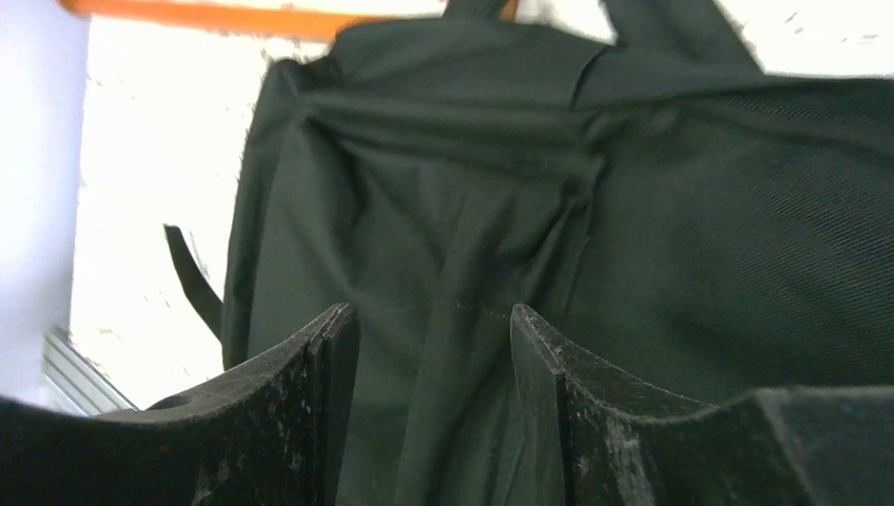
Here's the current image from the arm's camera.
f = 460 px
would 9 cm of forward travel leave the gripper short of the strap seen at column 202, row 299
yes
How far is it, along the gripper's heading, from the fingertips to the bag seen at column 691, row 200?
3.9 cm
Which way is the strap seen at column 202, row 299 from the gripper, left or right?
left
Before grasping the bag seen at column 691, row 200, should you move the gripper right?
yes
